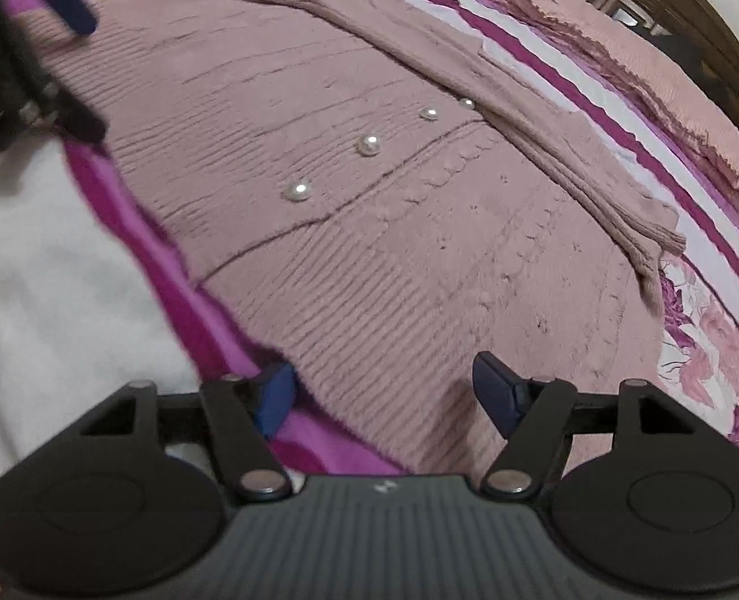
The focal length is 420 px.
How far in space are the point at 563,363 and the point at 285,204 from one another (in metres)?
0.149

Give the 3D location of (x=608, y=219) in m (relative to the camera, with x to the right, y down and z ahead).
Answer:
(0.190, -0.061, 0.293)

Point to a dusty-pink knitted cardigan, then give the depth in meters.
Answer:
[437, 226], 0.212 meters

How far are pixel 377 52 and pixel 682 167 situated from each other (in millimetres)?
856

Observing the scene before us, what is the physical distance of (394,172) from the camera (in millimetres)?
223

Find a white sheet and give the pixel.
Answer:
(12,278)

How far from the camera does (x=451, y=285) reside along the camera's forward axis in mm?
193

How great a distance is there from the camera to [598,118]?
566 millimetres

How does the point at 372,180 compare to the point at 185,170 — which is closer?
the point at 185,170

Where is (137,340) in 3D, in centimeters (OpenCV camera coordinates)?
(-6.9, 1.4, 11.3)

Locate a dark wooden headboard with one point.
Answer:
[721, 40]

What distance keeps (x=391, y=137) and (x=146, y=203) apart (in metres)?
0.148

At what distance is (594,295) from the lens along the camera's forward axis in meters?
0.231

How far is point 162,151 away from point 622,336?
0.887 feet

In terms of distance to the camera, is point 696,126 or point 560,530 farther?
point 696,126

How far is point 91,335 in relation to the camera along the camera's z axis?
10.4cm

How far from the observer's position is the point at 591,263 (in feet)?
0.835

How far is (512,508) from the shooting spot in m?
0.052

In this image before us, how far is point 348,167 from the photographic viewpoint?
0.212 meters

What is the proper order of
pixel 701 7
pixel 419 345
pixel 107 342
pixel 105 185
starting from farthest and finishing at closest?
pixel 701 7
pixel 419 345
pixel 105 185
pixel 107 342
